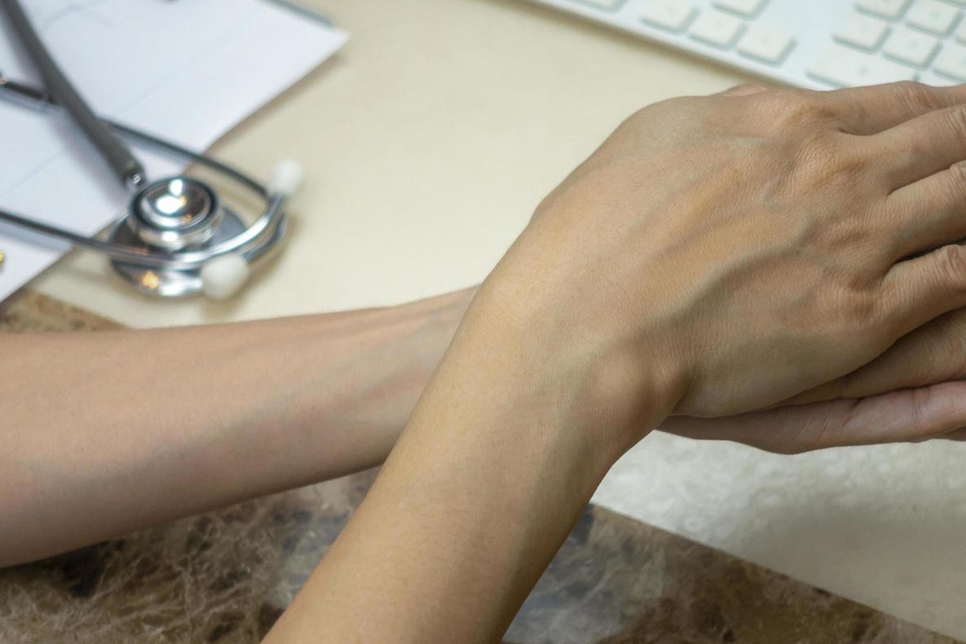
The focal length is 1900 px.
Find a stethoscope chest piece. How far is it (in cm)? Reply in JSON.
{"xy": [172, 232], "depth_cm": 64.5}
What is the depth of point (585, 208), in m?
0.57
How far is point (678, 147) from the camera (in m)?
0.58
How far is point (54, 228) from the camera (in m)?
0.65
